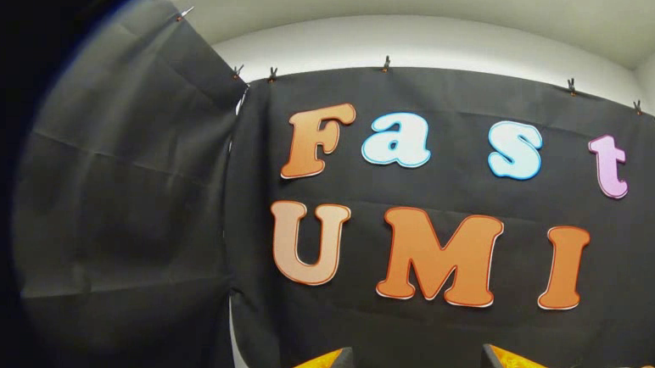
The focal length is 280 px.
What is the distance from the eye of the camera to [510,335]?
22.23 inches

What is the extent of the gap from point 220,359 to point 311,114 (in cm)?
123.9

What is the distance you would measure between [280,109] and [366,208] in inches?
26.34

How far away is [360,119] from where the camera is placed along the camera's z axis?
101.8 cm

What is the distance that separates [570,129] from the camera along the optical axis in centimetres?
68.6

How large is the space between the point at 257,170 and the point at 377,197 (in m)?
0.573

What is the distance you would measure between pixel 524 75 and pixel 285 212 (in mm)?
1170

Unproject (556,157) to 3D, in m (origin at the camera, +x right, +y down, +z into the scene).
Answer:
(0.749, -0.150, 0.680)

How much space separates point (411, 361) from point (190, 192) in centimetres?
106.5

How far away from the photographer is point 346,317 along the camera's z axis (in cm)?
80.6

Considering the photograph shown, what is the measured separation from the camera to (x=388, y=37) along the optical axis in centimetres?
113.0

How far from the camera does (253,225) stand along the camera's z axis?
3.670 ft

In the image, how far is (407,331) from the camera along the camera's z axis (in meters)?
0.705

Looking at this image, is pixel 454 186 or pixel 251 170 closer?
pixel 454 186

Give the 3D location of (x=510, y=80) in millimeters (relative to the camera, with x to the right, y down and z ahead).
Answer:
(663, -522, 836)

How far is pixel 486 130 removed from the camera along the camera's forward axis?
31.84 inches

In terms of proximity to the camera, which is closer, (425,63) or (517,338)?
(517,338)

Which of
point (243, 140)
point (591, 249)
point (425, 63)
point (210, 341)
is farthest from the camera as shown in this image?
point (243, 140)

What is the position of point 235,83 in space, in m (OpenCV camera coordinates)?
(-0.495, -0.578, 1.229)

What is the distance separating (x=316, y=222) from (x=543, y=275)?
0.794 meters

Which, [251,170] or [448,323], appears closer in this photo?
[448,323]

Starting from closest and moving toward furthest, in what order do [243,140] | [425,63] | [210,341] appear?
[210,341], [425,63], [243,140]

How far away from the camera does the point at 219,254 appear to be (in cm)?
108.9
